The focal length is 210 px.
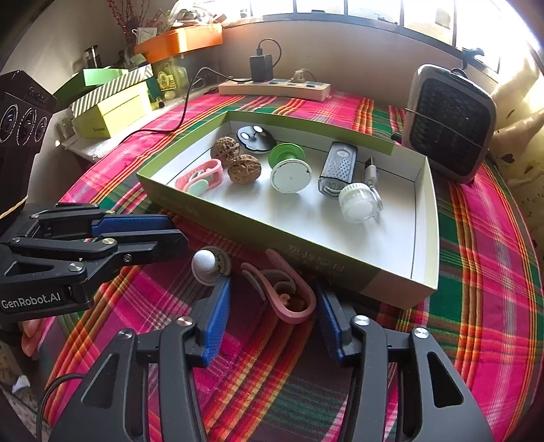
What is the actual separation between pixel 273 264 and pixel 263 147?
135 millimetres

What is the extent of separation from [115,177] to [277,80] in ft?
1.27

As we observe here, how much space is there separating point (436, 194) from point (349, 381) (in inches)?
7.96

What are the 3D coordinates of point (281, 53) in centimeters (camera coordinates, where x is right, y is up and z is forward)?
(3.0, 47.8, 42.5)

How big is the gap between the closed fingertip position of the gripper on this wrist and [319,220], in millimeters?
63

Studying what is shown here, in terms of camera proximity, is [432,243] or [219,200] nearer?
[432,243]

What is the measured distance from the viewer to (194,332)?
72 millimetres

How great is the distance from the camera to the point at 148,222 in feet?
0.41

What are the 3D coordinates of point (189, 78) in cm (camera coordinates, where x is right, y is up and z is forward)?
(-23.3, 42.9, 45.5)

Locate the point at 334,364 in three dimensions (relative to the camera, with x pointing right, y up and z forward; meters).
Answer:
(0.036, -0.077, 0.095)

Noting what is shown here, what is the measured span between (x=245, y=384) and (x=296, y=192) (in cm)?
14.9

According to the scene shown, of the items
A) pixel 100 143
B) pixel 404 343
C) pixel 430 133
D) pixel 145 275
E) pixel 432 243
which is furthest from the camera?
pixel 100 143

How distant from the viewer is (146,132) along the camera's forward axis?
1.029 feet

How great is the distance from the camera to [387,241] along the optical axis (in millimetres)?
141

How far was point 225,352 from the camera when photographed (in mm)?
104

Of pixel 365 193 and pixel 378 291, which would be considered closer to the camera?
pixel 378 291

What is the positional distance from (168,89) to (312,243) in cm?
65.0

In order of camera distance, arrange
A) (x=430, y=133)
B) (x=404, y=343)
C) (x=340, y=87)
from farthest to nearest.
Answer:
(x=340, y=87) → (x=430, y=133) → (x=404, y=343)

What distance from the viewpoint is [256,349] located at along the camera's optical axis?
0.10 m

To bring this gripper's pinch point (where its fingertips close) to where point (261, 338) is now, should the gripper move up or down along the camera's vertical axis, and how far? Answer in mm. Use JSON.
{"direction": "down", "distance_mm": 27}

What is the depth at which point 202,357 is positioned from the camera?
62 mm

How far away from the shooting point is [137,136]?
31.0cm

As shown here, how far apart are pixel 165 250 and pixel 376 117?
38.3cm

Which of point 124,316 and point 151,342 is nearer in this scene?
point 151,342

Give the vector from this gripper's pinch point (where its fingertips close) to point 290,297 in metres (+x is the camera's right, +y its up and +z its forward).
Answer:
(0.010, -0.003, -0.014)

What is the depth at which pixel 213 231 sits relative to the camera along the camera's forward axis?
0.15m

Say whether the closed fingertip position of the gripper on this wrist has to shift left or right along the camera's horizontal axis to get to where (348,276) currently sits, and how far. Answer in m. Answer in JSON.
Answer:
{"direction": "right", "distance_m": 0.042}
